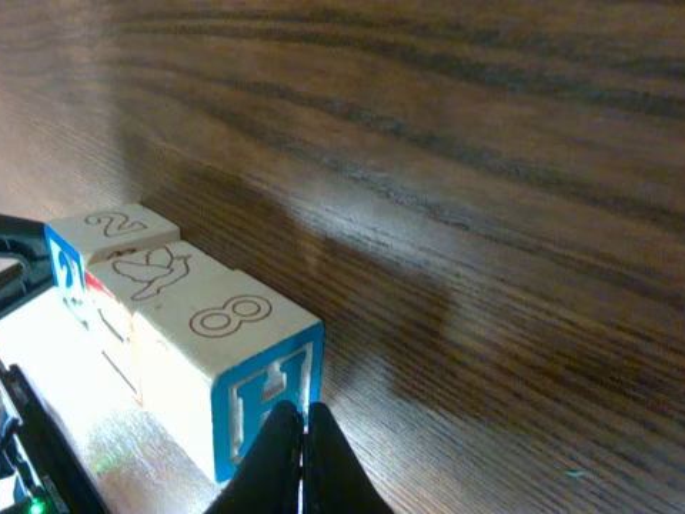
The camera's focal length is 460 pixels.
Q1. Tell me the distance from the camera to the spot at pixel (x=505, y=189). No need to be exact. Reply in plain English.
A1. I'd estimate 68 mm.

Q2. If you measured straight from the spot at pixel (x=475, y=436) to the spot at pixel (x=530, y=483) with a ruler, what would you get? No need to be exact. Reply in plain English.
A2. It's about 10 mm.

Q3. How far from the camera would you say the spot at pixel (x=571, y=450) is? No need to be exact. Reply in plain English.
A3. It's about 72 mm away.

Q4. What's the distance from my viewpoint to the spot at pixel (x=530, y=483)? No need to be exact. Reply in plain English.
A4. Close to 78 mm.

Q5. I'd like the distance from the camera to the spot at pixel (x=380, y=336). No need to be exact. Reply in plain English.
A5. I'd say 92 mm.

